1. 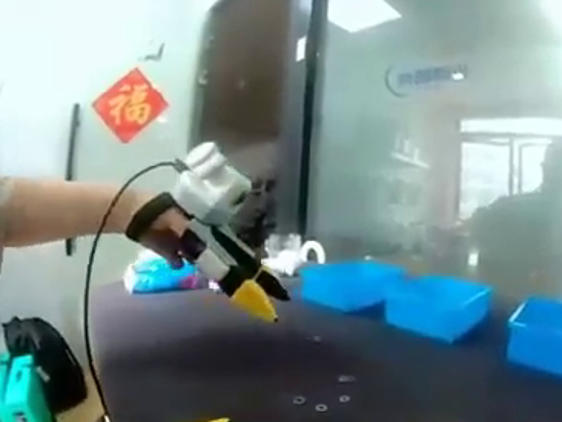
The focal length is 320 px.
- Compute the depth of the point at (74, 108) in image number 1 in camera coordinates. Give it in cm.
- about 142.9 cm
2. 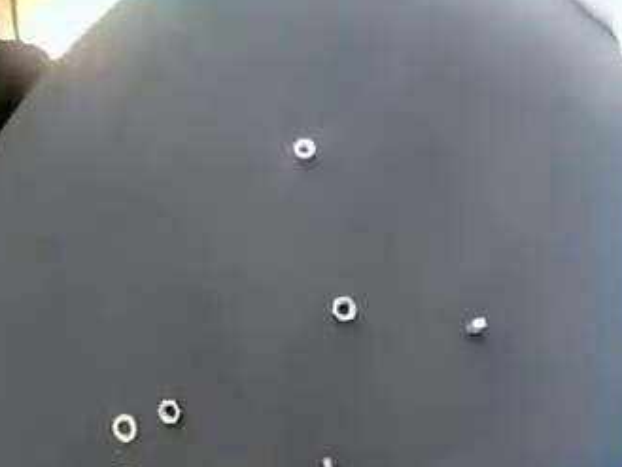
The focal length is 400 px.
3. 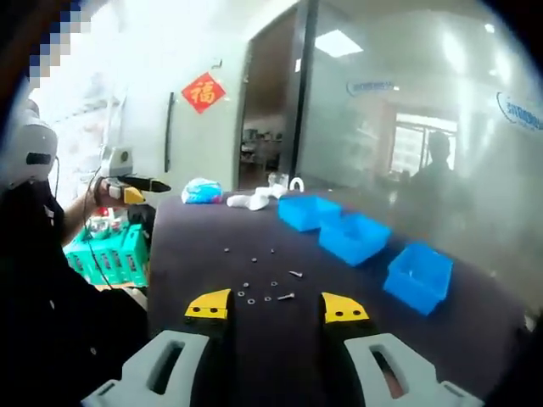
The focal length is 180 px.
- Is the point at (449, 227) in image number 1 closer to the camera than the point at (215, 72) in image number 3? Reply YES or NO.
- YES
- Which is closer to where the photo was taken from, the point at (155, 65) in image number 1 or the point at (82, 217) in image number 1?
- the point at (82, 217) in image number 1
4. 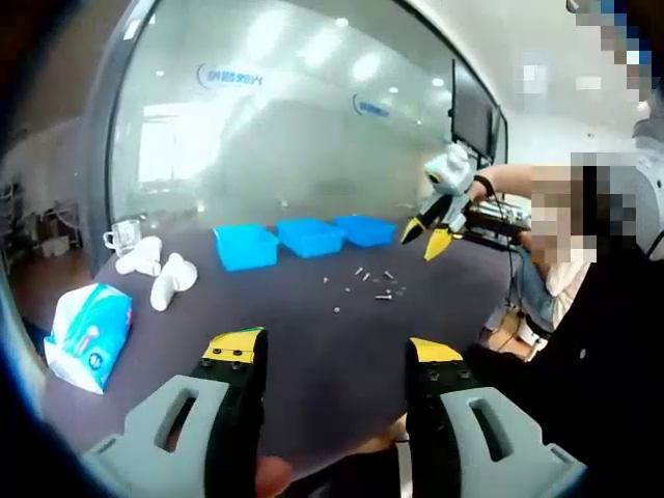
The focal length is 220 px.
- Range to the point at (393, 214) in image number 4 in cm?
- about 118.2 cm
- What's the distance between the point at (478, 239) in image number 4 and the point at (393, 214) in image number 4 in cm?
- about 52.6 cm
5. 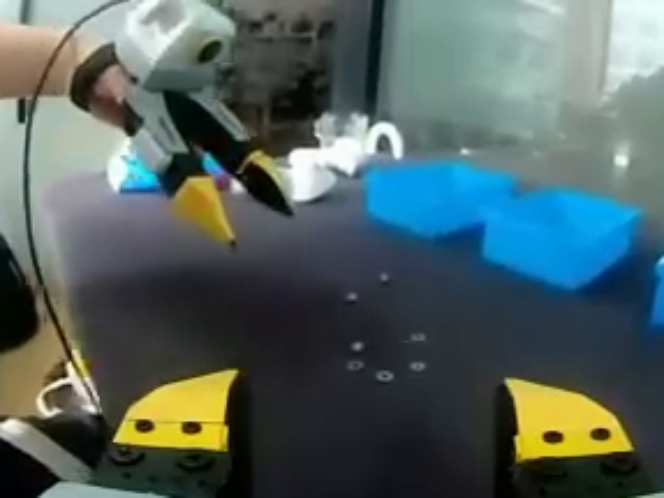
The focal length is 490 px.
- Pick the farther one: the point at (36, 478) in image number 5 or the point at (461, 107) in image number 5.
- the point at (461, 107) in image number 5
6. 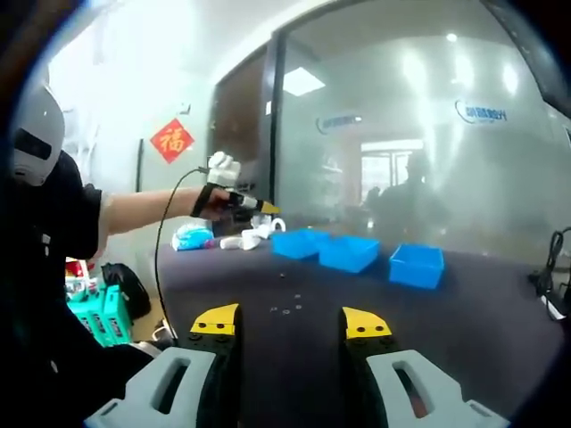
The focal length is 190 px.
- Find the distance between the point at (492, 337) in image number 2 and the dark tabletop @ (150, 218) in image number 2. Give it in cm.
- about 13.8 cm
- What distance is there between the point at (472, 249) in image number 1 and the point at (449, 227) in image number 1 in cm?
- about 7.6 cm
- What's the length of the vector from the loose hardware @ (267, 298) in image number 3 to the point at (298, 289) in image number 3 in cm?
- about 5.3 cm
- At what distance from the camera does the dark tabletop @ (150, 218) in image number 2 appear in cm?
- about 14.6 cm
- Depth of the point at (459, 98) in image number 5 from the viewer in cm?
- about 86.1 cm
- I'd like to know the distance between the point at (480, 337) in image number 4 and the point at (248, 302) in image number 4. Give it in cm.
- about 33.7 cm
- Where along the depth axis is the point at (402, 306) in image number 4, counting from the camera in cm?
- about 32.0 cm
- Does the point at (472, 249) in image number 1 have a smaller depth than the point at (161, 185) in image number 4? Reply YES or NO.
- NO
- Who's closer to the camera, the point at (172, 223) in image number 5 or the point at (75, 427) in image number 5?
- the point at (75, 427) in image number 5
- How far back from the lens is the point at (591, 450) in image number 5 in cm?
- about 7.6 cm
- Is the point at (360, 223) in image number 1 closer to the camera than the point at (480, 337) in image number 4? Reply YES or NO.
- NO
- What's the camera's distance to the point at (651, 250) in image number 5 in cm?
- about 48.1 cm
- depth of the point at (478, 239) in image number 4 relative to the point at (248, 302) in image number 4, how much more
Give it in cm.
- about 44.3 cm
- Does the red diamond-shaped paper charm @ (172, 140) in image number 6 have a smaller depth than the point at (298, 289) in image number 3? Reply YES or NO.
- NO
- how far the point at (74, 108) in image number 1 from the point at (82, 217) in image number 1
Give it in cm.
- about 153.0 cm
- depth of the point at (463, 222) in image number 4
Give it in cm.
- about 33.3 cm
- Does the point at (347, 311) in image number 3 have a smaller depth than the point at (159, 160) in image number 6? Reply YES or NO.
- YES
